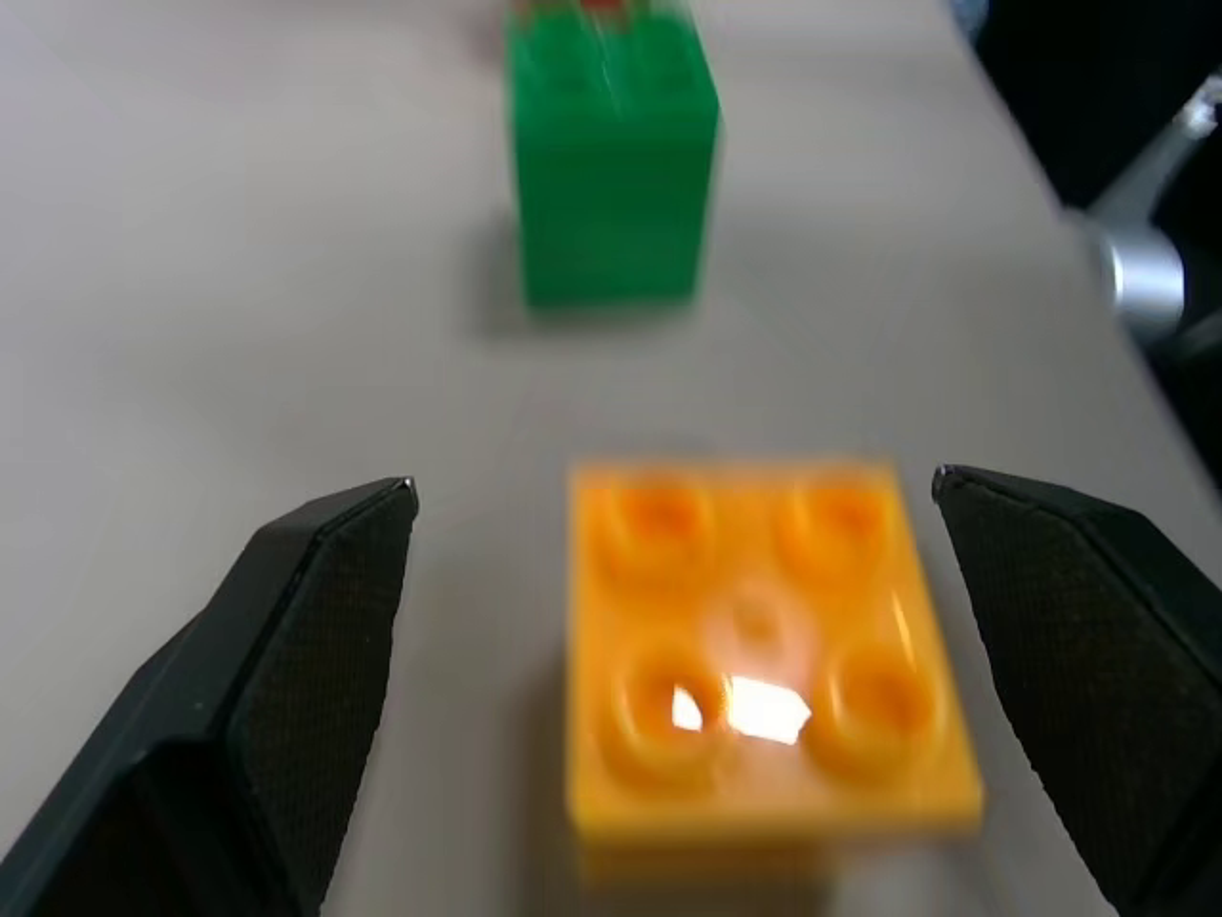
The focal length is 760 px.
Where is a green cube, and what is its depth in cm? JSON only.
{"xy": [617, 113], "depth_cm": 11.0}
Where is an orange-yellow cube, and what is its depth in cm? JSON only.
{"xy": [766, 705], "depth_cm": 6.8}
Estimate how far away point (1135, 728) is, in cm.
6.3
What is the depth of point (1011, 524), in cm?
8.3
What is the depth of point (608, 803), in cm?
6.4
